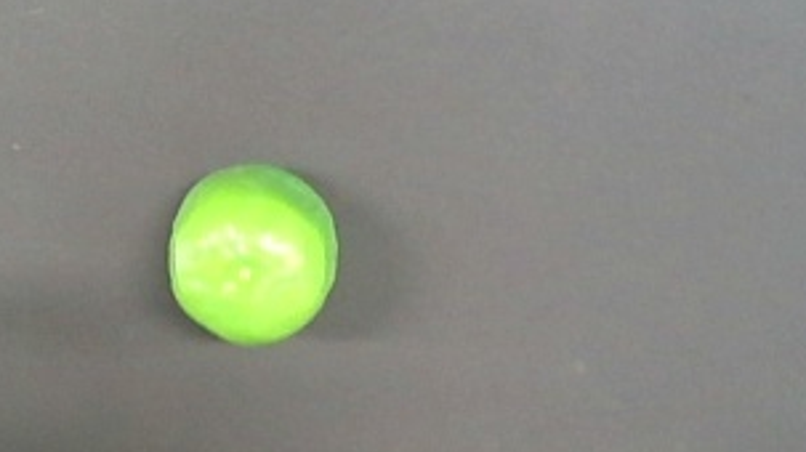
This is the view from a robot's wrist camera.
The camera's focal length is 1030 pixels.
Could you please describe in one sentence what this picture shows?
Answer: A shiny, bright green, round object that looks like an apple sits on a plain grey surface.
From this photo, how wide is the glossy green apple located at (254, 253) in metres?
Answer: Measured across, the glossy green apple located at (254, 253) comes to 0.074 m.
Depth reading at the glossy green apple located at (254, 253) in metres?
Answer: As far as I can tell, the glossy green apple located at (254, 253) is 0.429 m from the camera.
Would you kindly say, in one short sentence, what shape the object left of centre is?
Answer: It is round.
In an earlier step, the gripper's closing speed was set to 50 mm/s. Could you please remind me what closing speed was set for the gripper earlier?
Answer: 50 mm/s
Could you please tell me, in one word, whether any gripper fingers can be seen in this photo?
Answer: No
